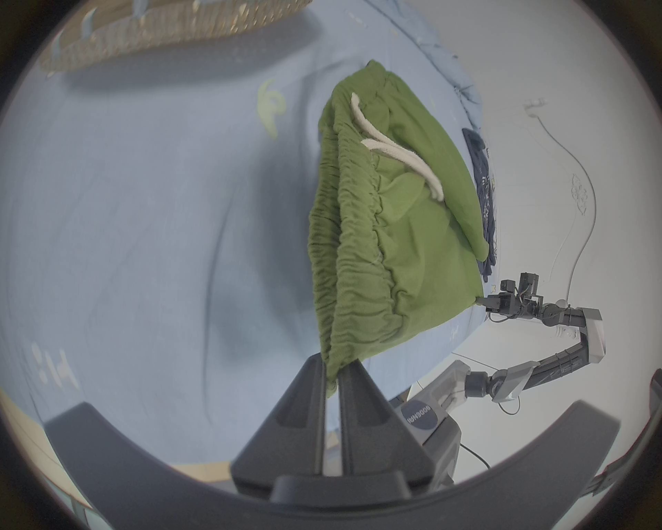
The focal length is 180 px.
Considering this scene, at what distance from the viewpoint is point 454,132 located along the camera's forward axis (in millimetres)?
371

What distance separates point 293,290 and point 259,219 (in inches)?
2.14

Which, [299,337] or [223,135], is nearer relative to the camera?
[223,135]

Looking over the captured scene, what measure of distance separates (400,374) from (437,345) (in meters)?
0.139

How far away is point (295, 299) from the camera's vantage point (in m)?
0.127

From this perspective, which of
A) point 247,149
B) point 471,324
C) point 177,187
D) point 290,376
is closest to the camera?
point 177,187

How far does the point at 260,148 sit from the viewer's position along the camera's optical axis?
0.103 metres

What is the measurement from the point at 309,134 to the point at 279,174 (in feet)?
0.154

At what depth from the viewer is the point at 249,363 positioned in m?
0.107

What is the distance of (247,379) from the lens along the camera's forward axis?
10.5 centimetres

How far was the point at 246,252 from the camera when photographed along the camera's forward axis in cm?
10.5

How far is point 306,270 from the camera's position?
0.131m

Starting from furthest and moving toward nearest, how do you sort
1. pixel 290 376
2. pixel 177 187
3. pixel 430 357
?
pixel 430 357 > pixel 290 376 > pixel 177 187

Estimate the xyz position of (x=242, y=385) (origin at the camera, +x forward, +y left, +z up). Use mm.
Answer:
(103, 64, -86)

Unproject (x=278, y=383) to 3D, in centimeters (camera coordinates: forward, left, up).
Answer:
(11.9, 4.2, -9.2)

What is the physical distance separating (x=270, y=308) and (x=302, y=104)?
0.164m

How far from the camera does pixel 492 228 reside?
0.613 m

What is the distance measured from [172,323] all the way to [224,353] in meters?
0.038

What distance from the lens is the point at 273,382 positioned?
0.117m

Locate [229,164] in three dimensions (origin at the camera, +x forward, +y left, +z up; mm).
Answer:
(93, 64, 62)

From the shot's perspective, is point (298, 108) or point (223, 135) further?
point (298, 108)

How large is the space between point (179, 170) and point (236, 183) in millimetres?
36

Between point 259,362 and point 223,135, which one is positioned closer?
point 223,135
